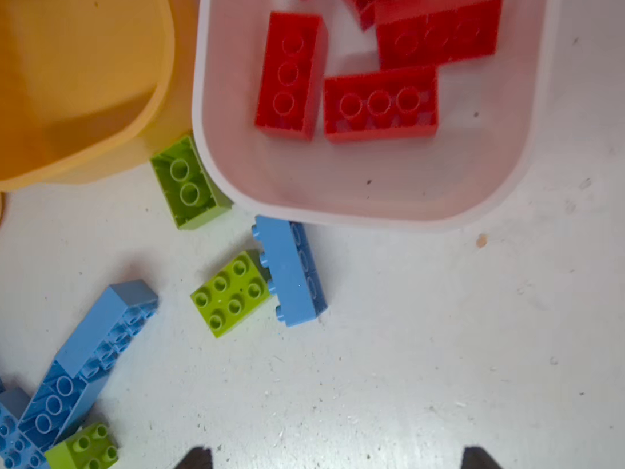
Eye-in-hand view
The white container seen at (367, 193) is how far from the camera?
[a] 24.0 cm
[b] 8.6 cm
[c] 14.3 cm
[d] 5.1 cm
=> a
Along the camera's viewing axis, how much farther is the point at (136, 410) than the point at (239, 170)?
[a] 3.3 cm
[b] 7.0 cm
=> b
Nearer to camera: the point at (325, 363), or the point at (501, 199)?
[a] the point at (325, 363)
[b] the point at (501, 199)
=> b
